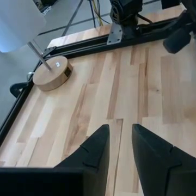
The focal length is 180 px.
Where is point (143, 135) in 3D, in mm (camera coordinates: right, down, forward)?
(23, 19, 87)

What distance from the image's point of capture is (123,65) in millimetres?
529

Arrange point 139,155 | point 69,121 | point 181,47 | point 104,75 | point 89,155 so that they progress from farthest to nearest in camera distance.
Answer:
point 104,75
point 69,121
point 181,47
point 139,155
point 89,155

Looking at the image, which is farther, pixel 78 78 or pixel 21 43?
pixel 78 78

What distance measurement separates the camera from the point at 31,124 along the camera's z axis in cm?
52.1

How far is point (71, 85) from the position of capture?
1.856ft

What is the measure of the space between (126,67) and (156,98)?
15.4 cm

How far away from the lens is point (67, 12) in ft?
12.28

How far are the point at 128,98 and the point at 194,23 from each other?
0.704 feet

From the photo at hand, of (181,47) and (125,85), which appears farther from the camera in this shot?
(125,85)

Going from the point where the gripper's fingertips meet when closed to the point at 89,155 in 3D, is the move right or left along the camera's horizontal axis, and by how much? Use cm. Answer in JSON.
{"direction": "left", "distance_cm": 1.8}

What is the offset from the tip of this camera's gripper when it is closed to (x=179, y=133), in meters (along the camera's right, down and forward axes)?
(0.144, 0.049, 0.227)

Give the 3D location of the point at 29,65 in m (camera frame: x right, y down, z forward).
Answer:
(-1.105, -0.532, 2.905)

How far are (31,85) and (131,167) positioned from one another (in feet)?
1.54

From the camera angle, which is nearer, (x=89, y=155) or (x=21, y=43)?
(x=89, y=155)

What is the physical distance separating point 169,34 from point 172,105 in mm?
256

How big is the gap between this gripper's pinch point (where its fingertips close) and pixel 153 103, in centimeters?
31.4

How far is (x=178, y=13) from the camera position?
22.66 inches

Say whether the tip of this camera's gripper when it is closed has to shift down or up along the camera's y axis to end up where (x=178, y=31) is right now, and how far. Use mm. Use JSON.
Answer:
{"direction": "up", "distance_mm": 133}

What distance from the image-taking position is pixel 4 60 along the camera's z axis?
3.43 m

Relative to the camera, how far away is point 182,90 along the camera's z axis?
0.39m

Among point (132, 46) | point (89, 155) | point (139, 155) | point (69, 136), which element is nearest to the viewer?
point (89, 155)

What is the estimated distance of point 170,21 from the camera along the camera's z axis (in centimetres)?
54.7

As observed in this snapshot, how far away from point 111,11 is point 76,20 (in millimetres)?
3081

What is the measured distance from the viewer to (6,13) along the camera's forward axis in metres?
0.41

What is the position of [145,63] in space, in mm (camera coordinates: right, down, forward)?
(135, -100, 499)

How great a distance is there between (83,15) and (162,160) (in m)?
3.66
